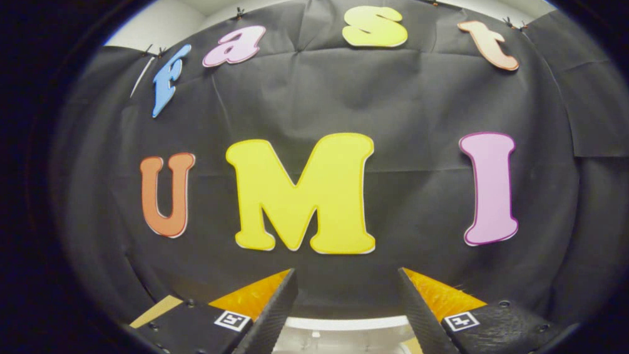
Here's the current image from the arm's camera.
> Is it more than 70 cm from the camera to point (234, 91)? (yes/no)
no
> i need the depth for point (199, 173)
49.6 cm
> Okay, point (193, 252) versus point (261, 294): which one's closer to the camera?
point (261, 294)
> Distance of point (330, 48) from camera < 20 cm? (yes/no)
no
